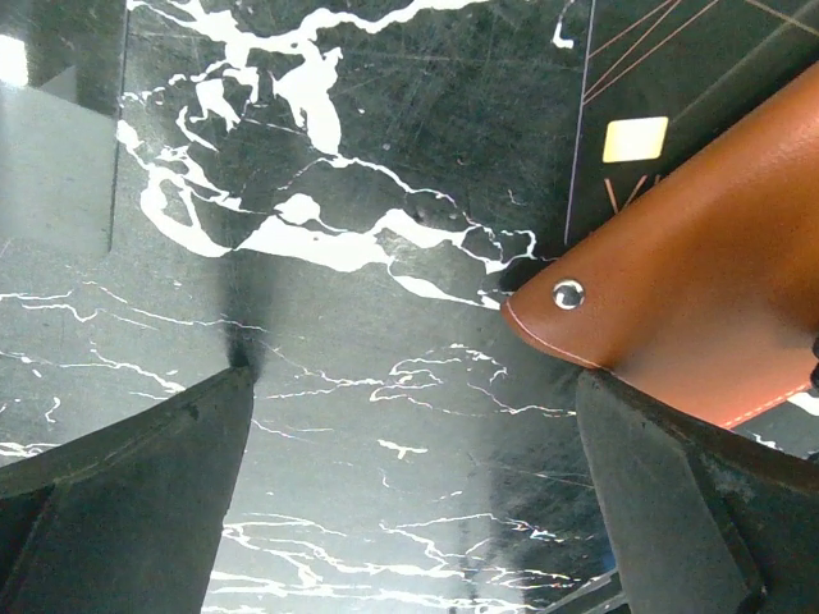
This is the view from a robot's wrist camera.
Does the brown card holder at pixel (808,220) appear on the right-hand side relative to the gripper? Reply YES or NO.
YES
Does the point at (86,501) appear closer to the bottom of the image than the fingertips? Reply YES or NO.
YES
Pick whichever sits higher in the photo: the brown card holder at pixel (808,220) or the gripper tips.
the brown card holder at pixel (808,220)
